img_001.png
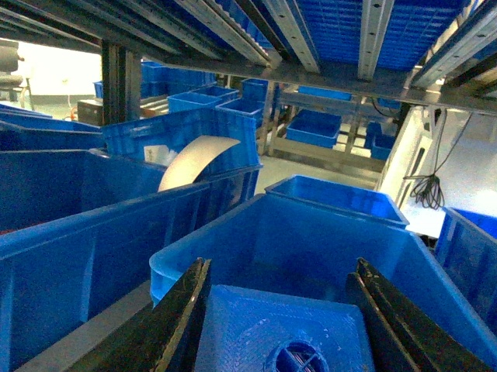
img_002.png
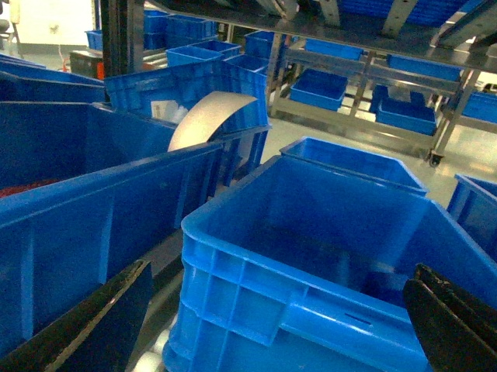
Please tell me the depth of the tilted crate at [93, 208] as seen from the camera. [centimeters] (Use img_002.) 34.3
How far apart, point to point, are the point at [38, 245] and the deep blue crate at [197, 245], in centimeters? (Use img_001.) 16.6
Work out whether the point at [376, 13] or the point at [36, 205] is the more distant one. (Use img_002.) point at [376, 13]
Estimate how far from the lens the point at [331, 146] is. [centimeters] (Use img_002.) 104.0
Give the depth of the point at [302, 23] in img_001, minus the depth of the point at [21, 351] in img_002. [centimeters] 52.3
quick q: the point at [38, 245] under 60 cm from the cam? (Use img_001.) yes
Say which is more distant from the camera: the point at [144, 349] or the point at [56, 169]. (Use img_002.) point at [56, 169]
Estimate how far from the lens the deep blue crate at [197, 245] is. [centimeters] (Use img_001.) 38.9
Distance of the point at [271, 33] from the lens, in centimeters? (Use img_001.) 74.5
